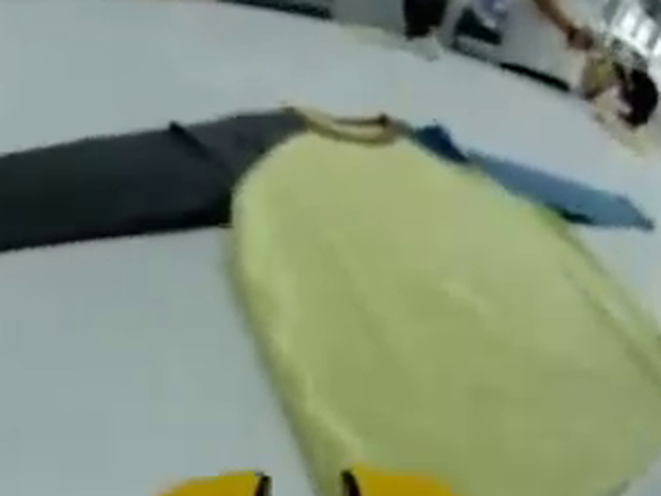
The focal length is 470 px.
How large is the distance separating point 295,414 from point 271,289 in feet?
0.266

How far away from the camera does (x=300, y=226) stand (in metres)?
0.325

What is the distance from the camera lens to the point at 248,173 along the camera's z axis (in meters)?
0.367

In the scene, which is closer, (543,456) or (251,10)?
(543,456)

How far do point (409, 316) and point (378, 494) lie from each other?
0.644 ft

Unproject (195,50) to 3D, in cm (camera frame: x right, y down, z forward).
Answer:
(-19.2, -28.8, 62.9)

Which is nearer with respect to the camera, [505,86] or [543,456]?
[543,456]

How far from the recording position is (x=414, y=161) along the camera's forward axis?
48.2 centimetres

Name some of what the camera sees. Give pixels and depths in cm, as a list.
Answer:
- garment [461,296]: 31.6 cm

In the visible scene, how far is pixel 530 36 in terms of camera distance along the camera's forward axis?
5.060ft

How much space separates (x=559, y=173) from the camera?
25.79 inches

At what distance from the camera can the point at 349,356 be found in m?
0.242

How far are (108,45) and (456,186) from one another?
0.500m

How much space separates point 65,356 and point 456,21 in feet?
9.001

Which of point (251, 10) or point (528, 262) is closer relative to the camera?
point (528, 262)

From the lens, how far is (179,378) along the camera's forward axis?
20.4 centimetres

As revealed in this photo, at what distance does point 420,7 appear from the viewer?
257.2 centimetres

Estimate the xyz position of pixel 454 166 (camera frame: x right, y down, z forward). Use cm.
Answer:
(13.7, -9.0, 50.9)
